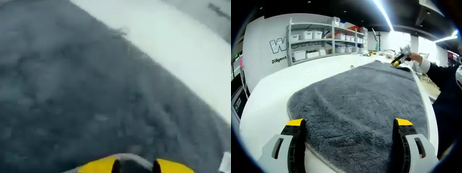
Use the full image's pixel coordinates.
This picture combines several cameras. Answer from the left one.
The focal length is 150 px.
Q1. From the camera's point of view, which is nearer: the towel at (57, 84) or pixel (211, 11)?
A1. the towel at (57, 84)

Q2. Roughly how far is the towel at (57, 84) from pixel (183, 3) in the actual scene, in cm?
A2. 279.2 centimetres

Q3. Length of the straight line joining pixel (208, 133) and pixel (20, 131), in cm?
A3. 22.7 centimetres

